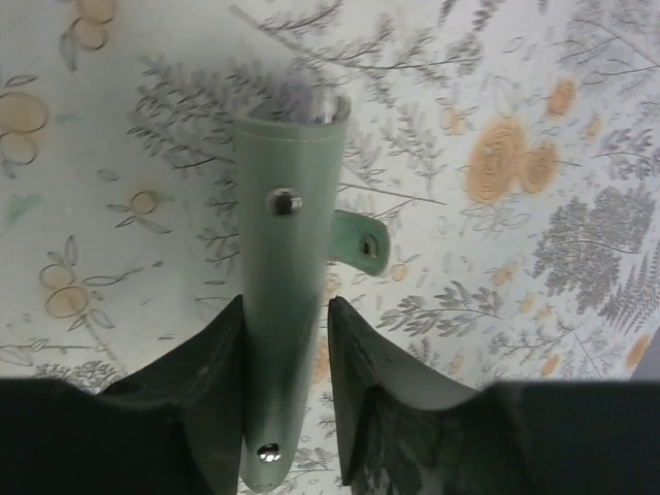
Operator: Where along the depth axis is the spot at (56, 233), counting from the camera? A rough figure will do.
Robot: 132 millimeters
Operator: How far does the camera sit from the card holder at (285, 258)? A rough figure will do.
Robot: 125 millimeters
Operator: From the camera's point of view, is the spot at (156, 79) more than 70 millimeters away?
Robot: yes
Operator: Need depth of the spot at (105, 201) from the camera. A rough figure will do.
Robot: 138 millimeters
